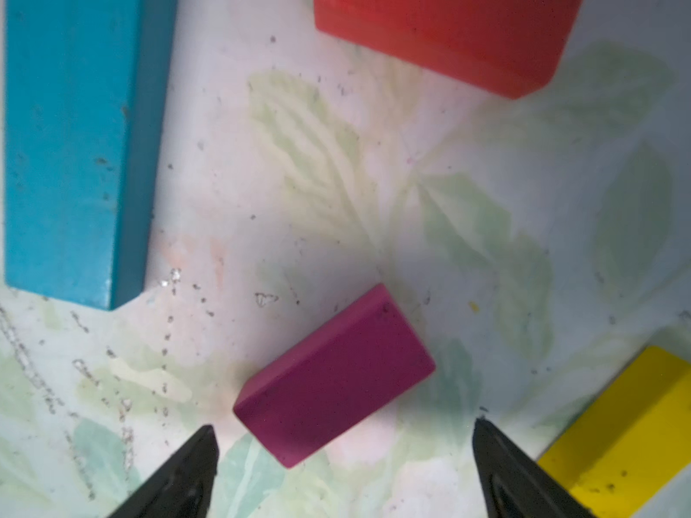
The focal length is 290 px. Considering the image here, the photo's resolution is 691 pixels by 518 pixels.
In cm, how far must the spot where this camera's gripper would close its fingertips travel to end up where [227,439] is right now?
4.5

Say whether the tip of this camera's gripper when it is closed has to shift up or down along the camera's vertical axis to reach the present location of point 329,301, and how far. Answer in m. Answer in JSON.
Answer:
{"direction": "up", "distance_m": 0.039}

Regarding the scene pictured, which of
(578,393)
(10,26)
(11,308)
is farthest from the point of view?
(578,393)

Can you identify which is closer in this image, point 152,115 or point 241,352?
point 152,115

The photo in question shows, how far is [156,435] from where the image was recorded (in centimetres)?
10.5

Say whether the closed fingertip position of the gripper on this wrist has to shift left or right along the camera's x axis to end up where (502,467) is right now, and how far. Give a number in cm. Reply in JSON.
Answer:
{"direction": "right", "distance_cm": 4.4}

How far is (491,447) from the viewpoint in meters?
0.083

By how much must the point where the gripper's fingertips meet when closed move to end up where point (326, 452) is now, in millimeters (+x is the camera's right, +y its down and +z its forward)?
(-4, 17, 17)

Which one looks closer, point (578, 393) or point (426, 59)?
point (426, 59)

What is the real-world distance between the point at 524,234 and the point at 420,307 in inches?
1.55

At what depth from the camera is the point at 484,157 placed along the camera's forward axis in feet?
0.296

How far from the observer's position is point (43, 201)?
0.237 feet

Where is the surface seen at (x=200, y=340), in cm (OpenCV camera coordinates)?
(-5.0, 2.6, 9.8)

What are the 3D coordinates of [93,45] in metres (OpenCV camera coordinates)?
(-0.058, -0.046, 0.065)

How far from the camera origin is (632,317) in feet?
0.347

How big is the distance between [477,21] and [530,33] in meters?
0.013

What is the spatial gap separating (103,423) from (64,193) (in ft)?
0.264

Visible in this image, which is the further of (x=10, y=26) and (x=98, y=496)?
(x=98, y=496)

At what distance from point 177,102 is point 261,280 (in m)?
0.053

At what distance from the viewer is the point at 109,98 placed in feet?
0.223

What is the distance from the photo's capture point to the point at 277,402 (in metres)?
0.089

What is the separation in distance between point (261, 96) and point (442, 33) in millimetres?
48

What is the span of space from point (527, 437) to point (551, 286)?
5.8 cm

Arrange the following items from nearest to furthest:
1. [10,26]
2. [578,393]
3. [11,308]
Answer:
1. [10,26]
2. [11,308]
3. [578,393]

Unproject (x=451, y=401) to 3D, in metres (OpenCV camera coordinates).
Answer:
(0.039, 0.049, 0.109)

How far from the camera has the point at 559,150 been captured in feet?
0.298

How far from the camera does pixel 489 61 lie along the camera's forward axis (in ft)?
0.235
